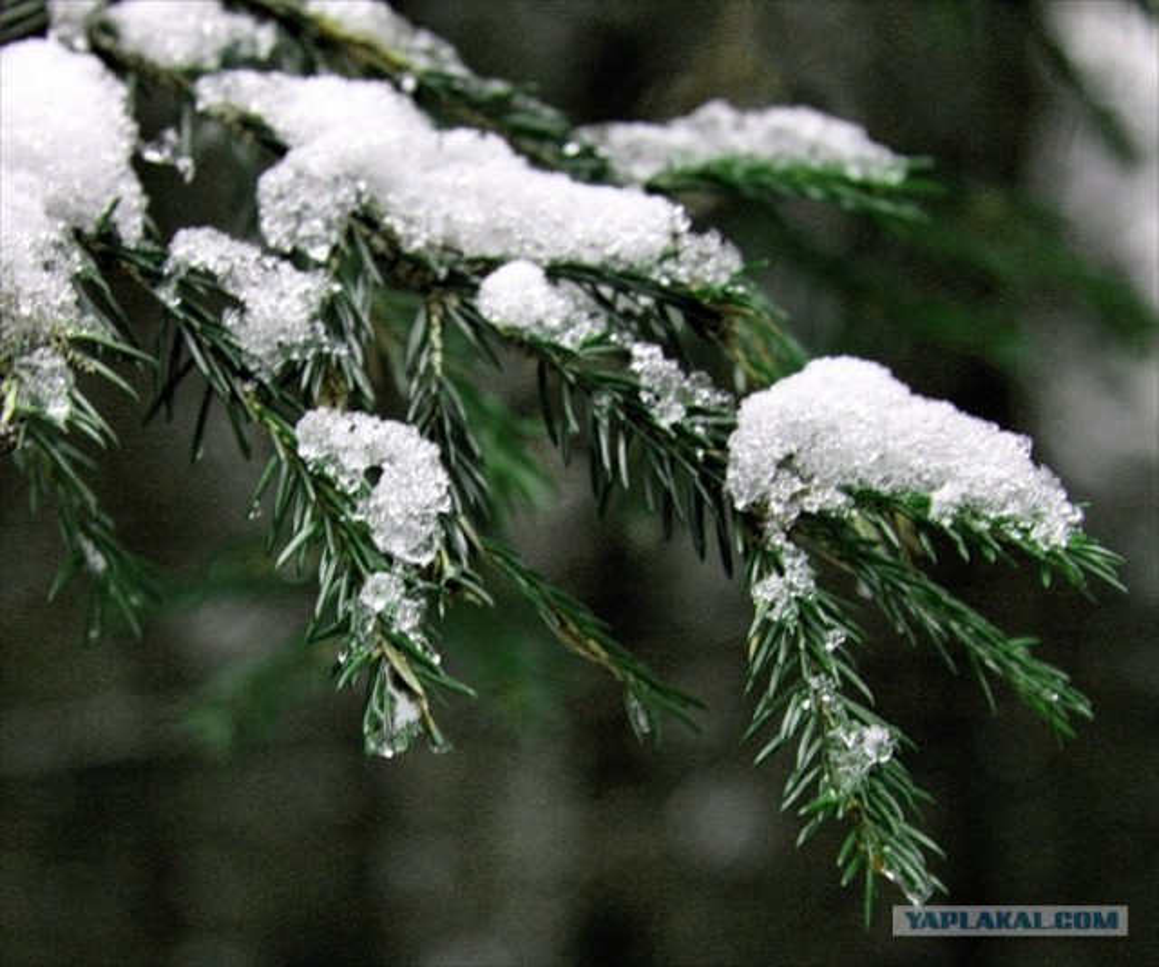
The camera sees the spruce branch seen at (795, 185) at a depth of 462 millimetres.
Given point (4, 259) and the clump of snow seen at (444, 185), the farther one from the lens is the clump of snow seen at (444, 185).
Point (256, 332) appears at a camera distance of 374 millimetres.
